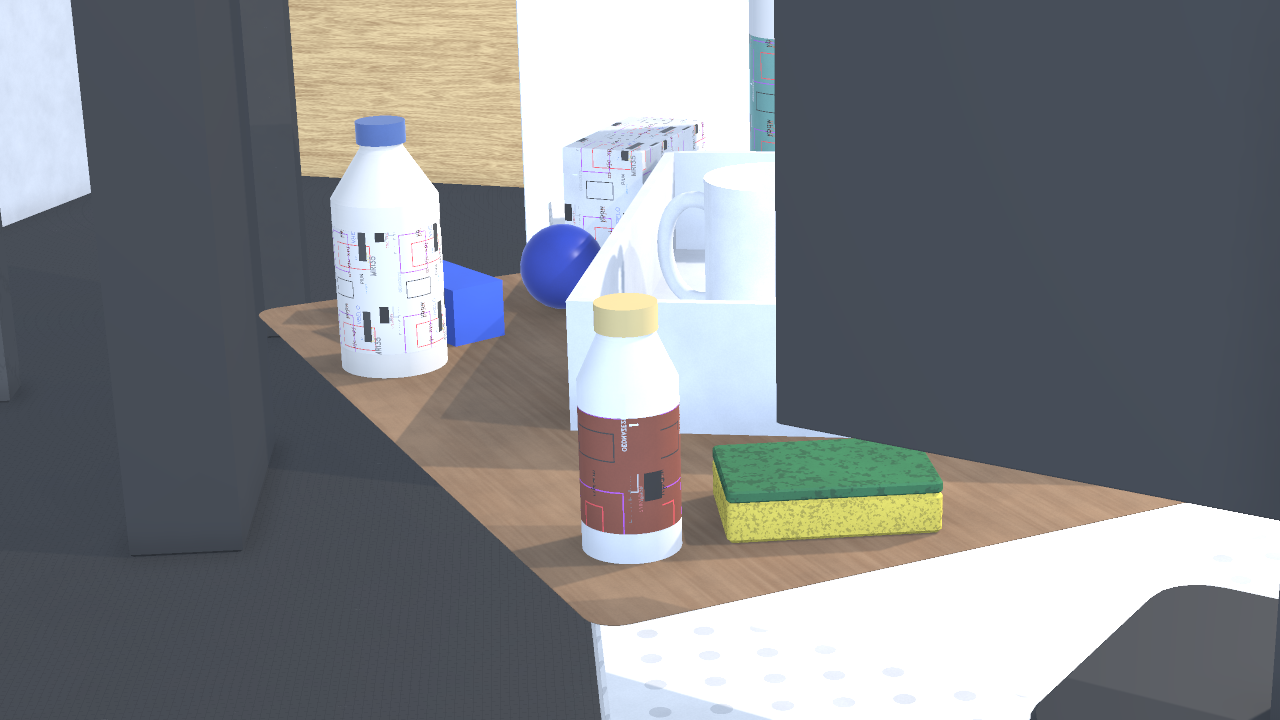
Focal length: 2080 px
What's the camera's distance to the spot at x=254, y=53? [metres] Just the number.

3.37

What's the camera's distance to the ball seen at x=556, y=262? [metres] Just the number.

1.36

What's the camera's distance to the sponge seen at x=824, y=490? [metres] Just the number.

0.99

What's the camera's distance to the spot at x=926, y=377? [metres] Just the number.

0.87

